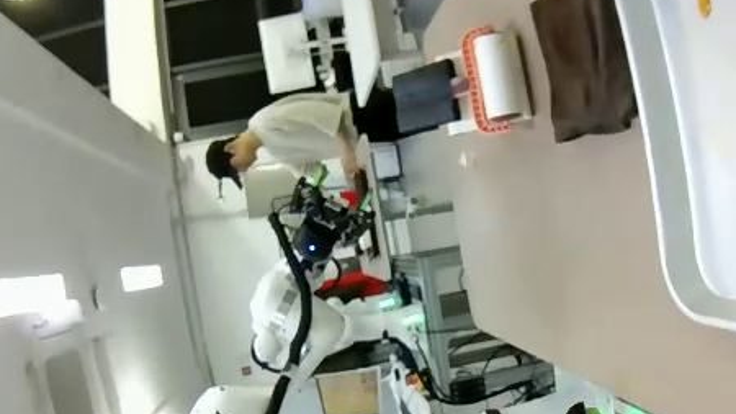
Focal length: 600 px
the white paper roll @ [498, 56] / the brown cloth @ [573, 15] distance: 16 cm
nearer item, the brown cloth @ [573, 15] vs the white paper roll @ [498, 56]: the brown cloth
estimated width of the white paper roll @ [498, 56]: 5 cm
